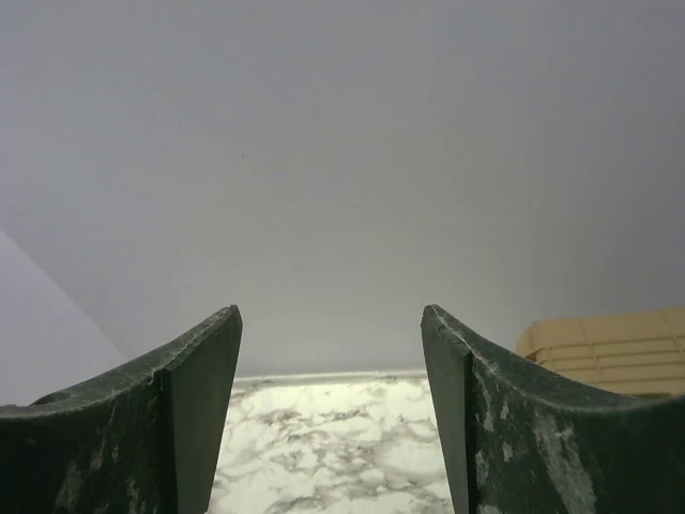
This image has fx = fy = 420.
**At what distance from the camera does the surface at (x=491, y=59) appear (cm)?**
49.7

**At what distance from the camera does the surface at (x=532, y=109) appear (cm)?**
52.2

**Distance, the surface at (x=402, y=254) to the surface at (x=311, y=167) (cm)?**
20.4

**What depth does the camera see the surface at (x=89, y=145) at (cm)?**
68.5

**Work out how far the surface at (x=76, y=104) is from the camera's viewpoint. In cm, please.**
64.3

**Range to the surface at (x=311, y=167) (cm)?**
63.2

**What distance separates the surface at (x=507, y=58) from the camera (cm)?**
49.3

